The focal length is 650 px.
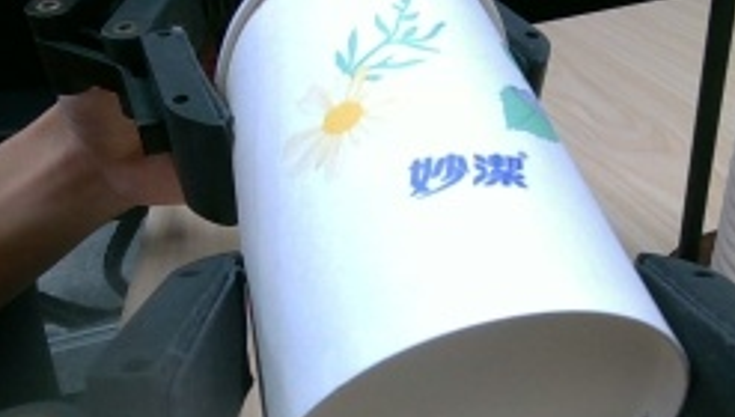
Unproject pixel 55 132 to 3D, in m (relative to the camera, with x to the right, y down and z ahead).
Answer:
(-0.120, -0.029, 0.254)

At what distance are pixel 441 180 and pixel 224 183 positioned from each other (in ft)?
0.161

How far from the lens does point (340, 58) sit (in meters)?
0.098

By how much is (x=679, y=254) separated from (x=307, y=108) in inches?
6.46

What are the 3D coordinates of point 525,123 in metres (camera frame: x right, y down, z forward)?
(0.022, -0.012, 0.091)

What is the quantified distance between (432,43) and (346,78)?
14mm

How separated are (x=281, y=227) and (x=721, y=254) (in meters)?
0.149

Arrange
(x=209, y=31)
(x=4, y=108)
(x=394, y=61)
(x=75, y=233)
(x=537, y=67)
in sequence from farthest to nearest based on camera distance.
(x=4, y=108) > (x=75, y=233) > (x=209, y=31) > (x=537, y=67) > (x=394, y=61)

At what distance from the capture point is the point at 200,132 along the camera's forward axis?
111mm

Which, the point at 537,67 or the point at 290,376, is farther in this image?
the point at 537,67

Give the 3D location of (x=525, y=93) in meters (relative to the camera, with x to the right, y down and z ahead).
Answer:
(0.024, -0.017, 0.098)

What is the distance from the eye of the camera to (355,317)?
7.2 centimetres

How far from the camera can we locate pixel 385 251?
0.246 ft

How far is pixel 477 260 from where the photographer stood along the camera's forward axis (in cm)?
7.2

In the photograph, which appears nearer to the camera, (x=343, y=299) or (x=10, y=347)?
(x=343, y=299)

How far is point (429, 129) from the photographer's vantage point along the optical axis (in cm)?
8.5

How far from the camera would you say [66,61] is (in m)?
0.146

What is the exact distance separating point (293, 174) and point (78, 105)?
16.2cm

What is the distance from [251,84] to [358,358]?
0.056m

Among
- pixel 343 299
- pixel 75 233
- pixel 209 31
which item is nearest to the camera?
pixel 343 299

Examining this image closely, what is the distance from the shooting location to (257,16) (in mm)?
115

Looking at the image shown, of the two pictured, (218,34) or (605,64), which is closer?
(218,34)

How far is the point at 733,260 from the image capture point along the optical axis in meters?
0.176
